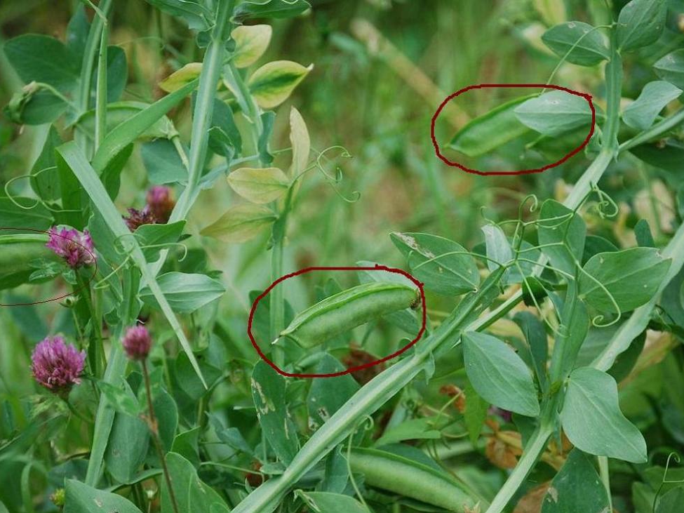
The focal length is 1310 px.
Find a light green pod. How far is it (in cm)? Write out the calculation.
Location: (349, 311)
Edges: (273, 342), (417, 288)
Size in the image = sqrt((417 - 273)**2 + (342 - 288)**2) = 154 px
Physical size ~ 6.9 cm
Distance = focal length * physical size / size in the image = 1310 * 6.9 / 154 = 58.7 cm
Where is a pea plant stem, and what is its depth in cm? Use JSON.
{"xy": [358, 413], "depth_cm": 59.2}
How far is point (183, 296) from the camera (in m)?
0.611
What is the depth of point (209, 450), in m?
0.692
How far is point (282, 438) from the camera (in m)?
0.608
